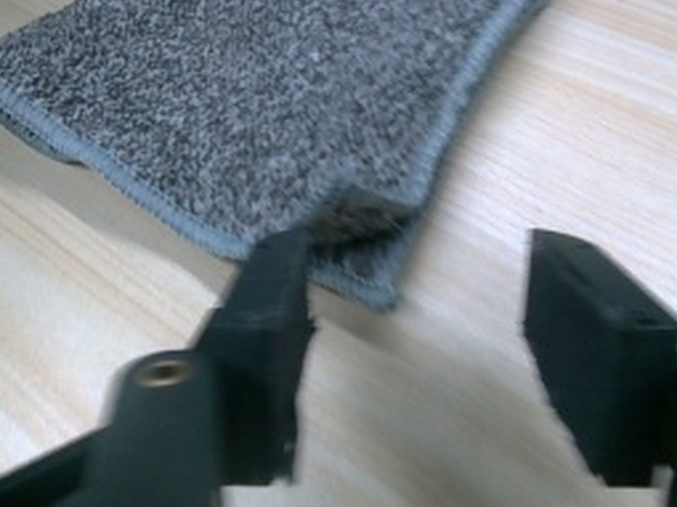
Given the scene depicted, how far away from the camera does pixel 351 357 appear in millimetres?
125

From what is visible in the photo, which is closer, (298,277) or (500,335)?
(298,277)

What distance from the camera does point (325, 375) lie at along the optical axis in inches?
4.89

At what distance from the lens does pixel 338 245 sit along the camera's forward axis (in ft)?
0.423

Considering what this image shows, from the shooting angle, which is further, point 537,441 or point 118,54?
point 118,54

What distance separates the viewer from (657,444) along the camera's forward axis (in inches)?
2.79

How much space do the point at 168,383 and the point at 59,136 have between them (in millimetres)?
112

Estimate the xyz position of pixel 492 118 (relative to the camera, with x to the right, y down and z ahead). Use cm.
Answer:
(4.0, -3.5, 14.7)

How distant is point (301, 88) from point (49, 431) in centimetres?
10.0

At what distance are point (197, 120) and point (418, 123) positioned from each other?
5.7 centimetres

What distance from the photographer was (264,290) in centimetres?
7.8

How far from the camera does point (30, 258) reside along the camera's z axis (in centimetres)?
15.2

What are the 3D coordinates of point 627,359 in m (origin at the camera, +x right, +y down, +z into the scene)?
(0.034, 0.013, 0.067)

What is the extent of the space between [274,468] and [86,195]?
0.112m

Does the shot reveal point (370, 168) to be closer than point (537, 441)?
No

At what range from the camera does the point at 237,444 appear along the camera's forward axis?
7.4 cm

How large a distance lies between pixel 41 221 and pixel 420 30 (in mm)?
113

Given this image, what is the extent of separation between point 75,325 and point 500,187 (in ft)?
0.351

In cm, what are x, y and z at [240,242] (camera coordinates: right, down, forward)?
(-2.3, -0.3, 13.7)

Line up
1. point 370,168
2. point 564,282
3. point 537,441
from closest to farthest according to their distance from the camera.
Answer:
point 564,282 < point 537,441 < point 370,168

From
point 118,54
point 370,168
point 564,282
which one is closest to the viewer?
point 564,282

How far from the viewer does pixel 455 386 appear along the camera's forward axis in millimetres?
118

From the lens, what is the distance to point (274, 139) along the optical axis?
0.146m
